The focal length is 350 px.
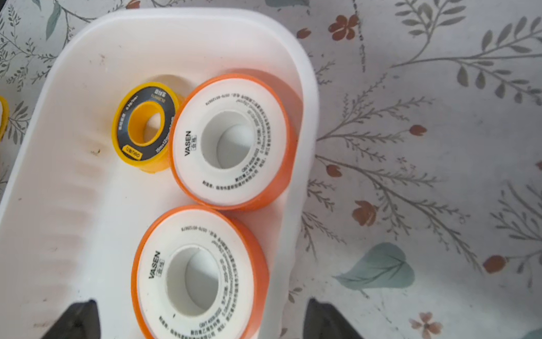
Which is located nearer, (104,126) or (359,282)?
(359,282)

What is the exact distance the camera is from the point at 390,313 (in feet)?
0.599

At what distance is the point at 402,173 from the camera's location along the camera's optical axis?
0.191 m

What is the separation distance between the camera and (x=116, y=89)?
22.4 centimetres

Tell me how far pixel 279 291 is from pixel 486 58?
14.9 centimetres

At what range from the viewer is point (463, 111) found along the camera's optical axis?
0.622ft

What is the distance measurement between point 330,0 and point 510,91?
10.2 centimetres

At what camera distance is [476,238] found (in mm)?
180

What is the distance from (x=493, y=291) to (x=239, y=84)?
0.144 meters

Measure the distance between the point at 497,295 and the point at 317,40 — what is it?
14.4cm

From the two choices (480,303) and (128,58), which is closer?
(480,303)

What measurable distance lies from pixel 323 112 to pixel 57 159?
0.166 metres

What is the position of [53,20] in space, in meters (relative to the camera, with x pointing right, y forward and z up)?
(-0.212, 0.291, 0.136)

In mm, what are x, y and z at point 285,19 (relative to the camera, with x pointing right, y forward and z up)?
(8, 224, 92)

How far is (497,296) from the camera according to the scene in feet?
0.574

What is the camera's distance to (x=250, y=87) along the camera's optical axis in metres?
0.192

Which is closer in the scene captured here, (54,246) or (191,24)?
(191,24)

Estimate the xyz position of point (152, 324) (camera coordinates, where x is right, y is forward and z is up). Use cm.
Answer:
(-6.4, 18.5, -7.7)

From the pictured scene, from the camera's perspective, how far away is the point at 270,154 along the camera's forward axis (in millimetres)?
182

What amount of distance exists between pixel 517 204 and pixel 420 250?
1.69 inches

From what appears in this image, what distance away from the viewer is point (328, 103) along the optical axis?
20.7cm
